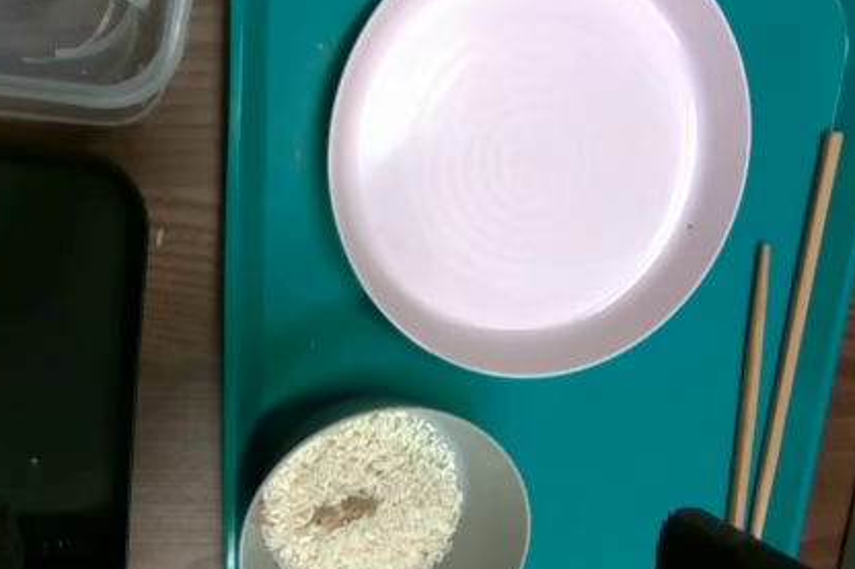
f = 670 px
With respect to the gripper tips, the lateral displacement of the teal tray @ (615, 432) is 14 cm to the right.
The TCP must translate sideways to align with the plate @ (541, 118), by 9 cm to the right.
In the pointing direction, the distance still to close between the jaws and the plate @ (541, 118) is 22 cm.
The distance between the lens and the teal tray @ (615, 432) is 33 cm.
